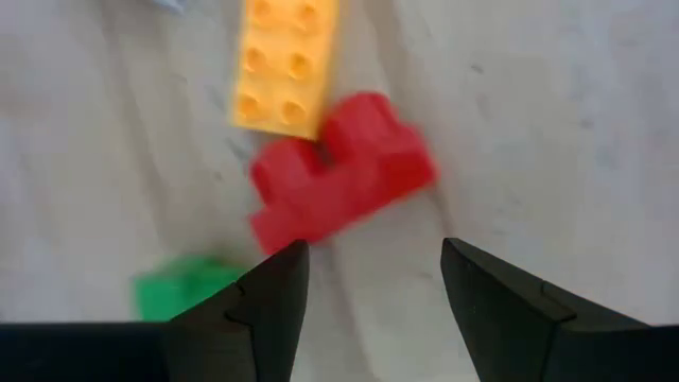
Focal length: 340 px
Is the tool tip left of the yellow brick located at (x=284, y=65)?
No

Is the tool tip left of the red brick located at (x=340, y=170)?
No

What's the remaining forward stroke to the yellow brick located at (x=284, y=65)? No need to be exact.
About 3cm

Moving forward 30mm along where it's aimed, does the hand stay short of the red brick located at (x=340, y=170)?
No

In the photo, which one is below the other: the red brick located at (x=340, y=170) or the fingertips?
The fingertips

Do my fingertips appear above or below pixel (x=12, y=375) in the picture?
Above

